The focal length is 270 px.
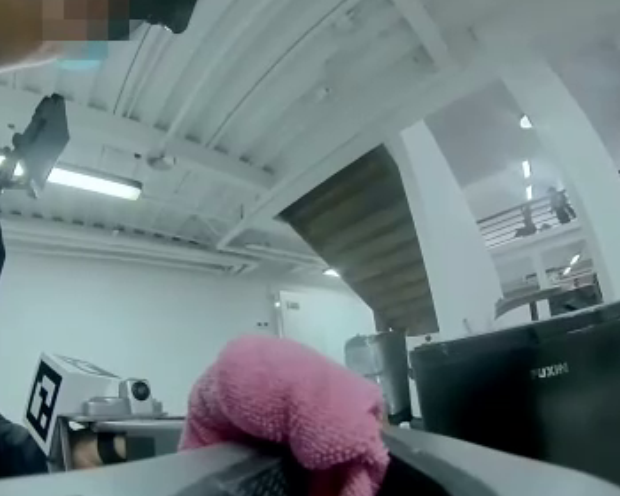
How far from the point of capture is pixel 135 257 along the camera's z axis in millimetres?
2811

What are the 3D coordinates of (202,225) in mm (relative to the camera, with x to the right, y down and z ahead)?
(-1256, -279, 3105)

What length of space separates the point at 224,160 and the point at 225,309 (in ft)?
6.64

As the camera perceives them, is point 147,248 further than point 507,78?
Yes

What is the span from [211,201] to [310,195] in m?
1.01

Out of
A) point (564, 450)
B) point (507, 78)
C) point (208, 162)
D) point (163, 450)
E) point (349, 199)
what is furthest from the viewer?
point (349, 199)

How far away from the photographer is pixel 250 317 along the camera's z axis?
3657 mm

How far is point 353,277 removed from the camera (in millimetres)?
3268

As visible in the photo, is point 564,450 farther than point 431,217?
No

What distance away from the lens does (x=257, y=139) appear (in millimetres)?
2130

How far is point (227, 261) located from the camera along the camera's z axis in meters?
3.30

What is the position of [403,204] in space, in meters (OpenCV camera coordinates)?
(0.871, -0.428, 2.463)

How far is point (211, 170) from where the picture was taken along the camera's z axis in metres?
2.10

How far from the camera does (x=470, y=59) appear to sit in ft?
4.36

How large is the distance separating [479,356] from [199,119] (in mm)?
2151

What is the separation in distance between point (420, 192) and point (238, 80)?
4.494 feet

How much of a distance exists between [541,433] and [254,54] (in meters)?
2.00

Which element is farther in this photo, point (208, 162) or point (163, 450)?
point (208, 162)

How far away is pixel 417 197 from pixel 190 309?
281.7cm

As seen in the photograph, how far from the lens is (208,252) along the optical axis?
3.13 m

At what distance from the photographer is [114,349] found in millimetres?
2353

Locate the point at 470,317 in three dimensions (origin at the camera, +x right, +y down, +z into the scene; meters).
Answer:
(1.048, 0.434, 1.523)

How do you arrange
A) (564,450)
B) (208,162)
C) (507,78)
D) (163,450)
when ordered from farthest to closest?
(208,162) > (507,78) > (564,450) > (163,450)
